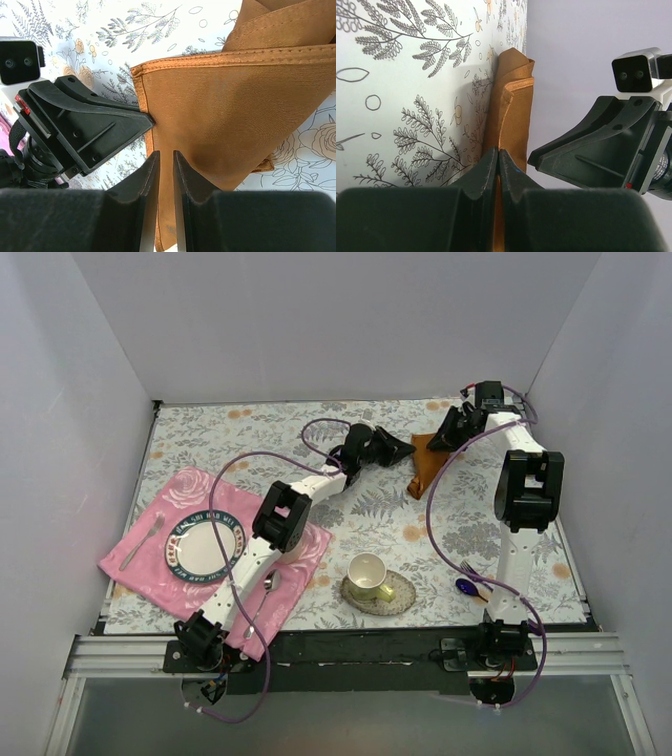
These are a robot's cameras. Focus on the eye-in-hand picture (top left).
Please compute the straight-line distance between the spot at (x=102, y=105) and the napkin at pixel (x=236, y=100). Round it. About 13 cm.
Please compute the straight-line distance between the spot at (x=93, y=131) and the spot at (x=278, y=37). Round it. About 17 cm.
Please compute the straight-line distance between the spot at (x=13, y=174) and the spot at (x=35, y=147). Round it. About 4 cm.
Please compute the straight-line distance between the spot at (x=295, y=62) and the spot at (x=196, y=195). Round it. About 8 cm.
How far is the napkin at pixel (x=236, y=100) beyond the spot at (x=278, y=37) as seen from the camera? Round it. About 2 cm further away.
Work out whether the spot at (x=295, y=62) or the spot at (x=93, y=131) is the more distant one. Farther: the spot at (x=93, y=131)
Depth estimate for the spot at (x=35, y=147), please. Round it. The spot at (x=35, y=147) sits about 22 cm away.
